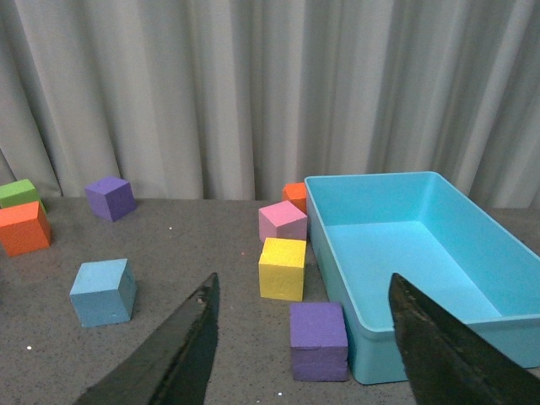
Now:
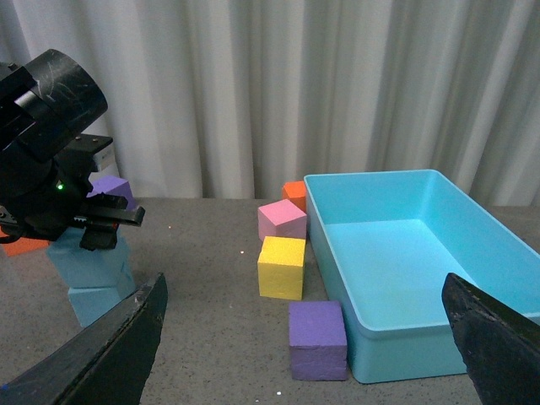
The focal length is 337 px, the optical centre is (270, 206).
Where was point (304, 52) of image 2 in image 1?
[305, 54]
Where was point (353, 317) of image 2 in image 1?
[354, 318]
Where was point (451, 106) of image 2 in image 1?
[451, 109]
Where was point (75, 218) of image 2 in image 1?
moved
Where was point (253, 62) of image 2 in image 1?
[254, 64]
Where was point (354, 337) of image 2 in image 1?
[355, 338]
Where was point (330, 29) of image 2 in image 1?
[331, 32]
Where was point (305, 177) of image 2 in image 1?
[306, 179]
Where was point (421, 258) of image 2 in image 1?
[421, 260]
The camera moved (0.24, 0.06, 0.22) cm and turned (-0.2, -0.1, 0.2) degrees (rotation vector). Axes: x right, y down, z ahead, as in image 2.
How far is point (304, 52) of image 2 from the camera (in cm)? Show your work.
Same point in image 1: (305, 54)
Lens distortion: small
With the camera's turn undone = (305, 54) rotated by (0.2, 0.1, -0.2) degrees = (305, 52)
Shift in x = 305 - 304 = 1 px, too small to triangulate
Estimated depth ≈ 58.9 cm
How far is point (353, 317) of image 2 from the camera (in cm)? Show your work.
Same point in image 1: (354, 318)
Lens distortion: small
With the camera's turn undone = (354, 318) rotated by (0.2, 0.1, -0.2) degrees = (355, 316)
Shift in x = 355 - 353 = 2 px, too small to triangulate
Estimated depth ≈ 33.5 cm
